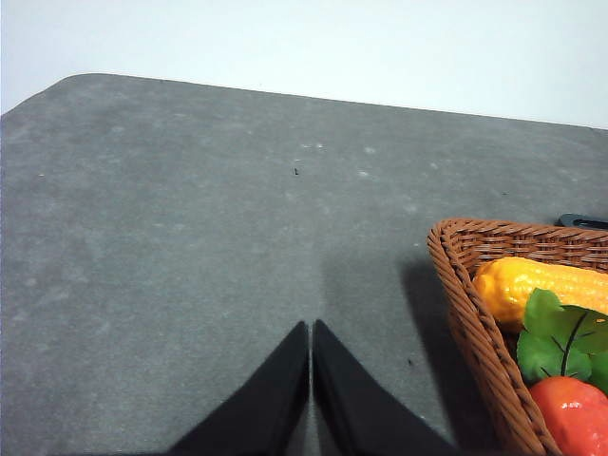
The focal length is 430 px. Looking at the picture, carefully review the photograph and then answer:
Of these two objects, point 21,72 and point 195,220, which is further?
point 21,72

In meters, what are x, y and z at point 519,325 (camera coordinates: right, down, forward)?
(0.122, 0.059, 0.261)

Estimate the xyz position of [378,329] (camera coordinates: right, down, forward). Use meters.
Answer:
(0.043, 0.070, 0.296)

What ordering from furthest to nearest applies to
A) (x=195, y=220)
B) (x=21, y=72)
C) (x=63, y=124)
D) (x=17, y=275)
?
(x=21, y=72) → (x=63, y=124) → (x=195, y=220) → (x=17, y=275)

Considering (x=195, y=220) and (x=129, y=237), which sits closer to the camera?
(x=129, y=237)

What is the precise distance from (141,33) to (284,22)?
0.218 m

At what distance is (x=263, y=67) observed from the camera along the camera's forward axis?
0.696 m

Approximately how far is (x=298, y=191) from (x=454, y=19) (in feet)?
1.405

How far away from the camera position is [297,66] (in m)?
0.697

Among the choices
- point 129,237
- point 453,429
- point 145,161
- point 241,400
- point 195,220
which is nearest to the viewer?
point 241,400

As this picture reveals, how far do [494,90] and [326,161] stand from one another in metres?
0.397

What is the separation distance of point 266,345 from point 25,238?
0.207 meters

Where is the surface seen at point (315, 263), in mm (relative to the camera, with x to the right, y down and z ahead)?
(0, 29, 349)

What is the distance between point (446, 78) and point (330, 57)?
19.7cm

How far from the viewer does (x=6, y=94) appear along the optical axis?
69.8cm

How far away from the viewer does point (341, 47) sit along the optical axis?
685 mm

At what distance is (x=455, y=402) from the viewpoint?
0.835 feet

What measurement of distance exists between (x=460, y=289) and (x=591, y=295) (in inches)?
3.60

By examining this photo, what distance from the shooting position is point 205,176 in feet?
1.469

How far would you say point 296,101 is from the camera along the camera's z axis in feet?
2.319

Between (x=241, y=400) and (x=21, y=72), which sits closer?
(x=241, y=400)

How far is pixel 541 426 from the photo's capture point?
17.0cm

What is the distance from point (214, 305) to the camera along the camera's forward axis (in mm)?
295
